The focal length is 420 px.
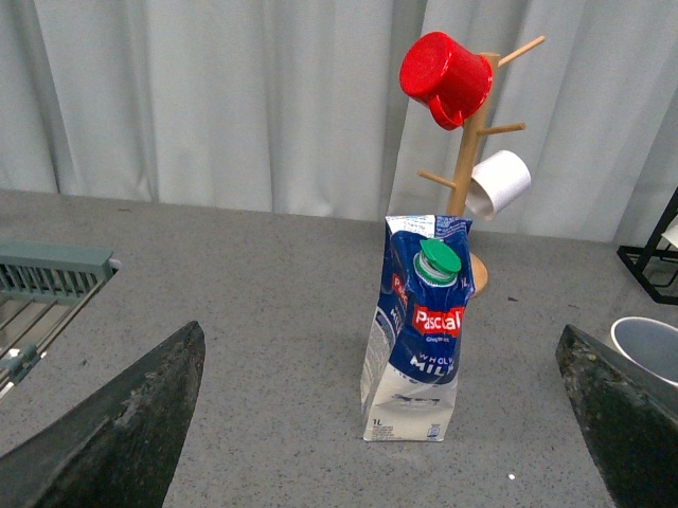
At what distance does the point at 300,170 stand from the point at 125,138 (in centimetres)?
28.8

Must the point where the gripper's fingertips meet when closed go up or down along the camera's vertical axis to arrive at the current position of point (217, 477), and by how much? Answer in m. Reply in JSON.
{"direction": "down", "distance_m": 0.157}

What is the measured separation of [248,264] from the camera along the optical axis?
0.601 meters

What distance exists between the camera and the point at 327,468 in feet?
1.173

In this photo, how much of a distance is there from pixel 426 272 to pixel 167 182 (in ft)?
1.897

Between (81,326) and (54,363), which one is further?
(81,326)

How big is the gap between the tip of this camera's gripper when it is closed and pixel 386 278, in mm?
238

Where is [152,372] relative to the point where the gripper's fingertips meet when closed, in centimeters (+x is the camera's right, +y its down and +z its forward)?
(-4.4, -0.1, -2.3)

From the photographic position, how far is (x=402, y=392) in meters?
0.323

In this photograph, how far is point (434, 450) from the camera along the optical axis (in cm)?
37.8

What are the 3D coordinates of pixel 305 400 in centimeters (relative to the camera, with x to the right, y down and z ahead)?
(-3.2, 13.7, 41.3)

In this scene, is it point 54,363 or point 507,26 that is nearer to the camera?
point 54,363

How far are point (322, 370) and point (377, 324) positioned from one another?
10.4 centimetres

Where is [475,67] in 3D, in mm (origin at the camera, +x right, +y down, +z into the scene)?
(135, -192, 416)

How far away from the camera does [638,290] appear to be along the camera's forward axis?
0.607m

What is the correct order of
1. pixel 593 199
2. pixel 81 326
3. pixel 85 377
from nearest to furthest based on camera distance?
pixel 85 377, pixel 81 326, pixel 593 199

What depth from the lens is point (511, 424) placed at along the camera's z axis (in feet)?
1.327

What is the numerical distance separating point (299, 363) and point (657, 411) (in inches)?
15.79

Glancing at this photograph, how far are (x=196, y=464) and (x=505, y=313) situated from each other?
399mm

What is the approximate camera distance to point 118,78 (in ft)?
2.083

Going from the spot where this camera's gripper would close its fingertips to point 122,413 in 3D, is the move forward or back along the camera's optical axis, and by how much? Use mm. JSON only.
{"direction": "back", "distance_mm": 33}

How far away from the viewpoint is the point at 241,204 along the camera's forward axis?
2.398 ft

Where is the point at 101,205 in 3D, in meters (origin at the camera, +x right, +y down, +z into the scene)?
(-0.406, -0.094, 0.718)

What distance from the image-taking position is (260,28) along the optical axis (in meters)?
0.583

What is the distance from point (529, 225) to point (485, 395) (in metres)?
0.386

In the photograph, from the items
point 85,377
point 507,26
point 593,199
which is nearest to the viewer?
point 85,377

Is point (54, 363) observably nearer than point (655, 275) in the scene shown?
Yes
